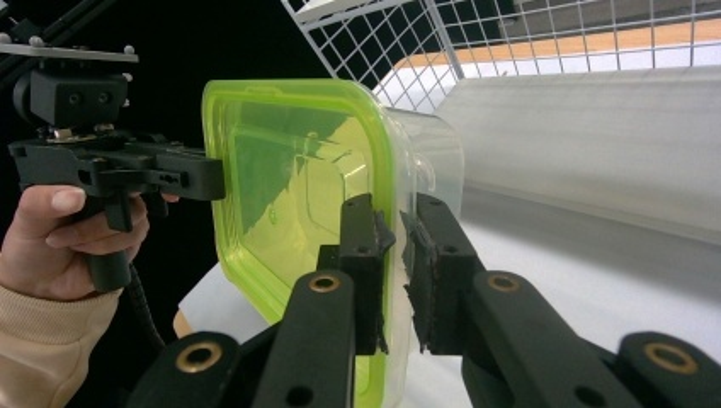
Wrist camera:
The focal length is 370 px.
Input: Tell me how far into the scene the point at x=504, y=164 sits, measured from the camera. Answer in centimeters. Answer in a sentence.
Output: That's 33.6 centimeters.
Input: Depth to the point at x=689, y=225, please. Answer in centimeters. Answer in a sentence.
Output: It's about 22.3 centimeters away.
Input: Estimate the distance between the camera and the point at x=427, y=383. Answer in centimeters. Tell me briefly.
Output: Roughly 26.3 centimeters from the viewpoint.
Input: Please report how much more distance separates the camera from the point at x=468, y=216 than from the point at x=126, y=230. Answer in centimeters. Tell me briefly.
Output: Roughly 10.6 centimeters farther from the camera.
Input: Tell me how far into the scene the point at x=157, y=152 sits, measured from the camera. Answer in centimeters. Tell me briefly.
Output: Roughly 22.9 centimeters from the viewpoint.
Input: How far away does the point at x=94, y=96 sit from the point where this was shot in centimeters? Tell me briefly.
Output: 23.5 centimeters from the camera.
